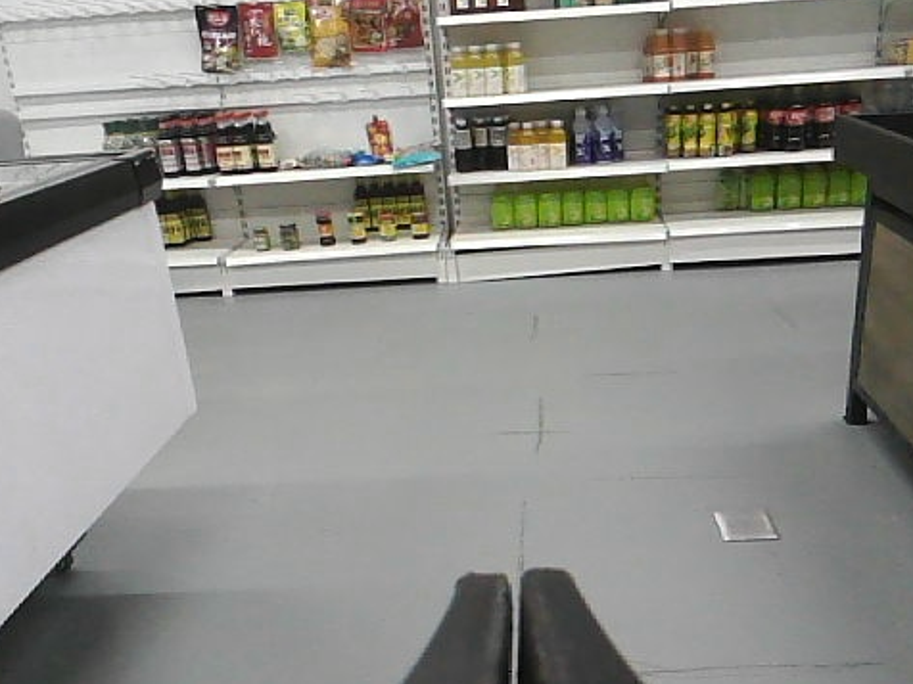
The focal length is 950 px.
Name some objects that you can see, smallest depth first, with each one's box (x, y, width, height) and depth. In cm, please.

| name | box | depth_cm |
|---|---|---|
| white store shelf | [451, 220, 215, 33] | 394.3 |
| white store shelf | [224, 234, 215, 36] | 397.8 |
| red snack bag | [240, 2, 40, 57] | 398.4 |
| green jar | [748, 169, 27, 42] | 399.9 |
| green jar | [629, 186, 27, 36] | 400.0 |
| green jar | [606, 188, 25, 34] | 400.9 |
| green jar | [585, 188, 23, 36] | 401.3 |
| green jar | [560, 188, 25, 38] | 401.5 |
| green jar | [537, 190, 25, 38] | 402.2 |
| green jar | [491, 192, 23, 38] | 403.1 |
| green jar | [514, 192, 25, 38] | 404.7 |

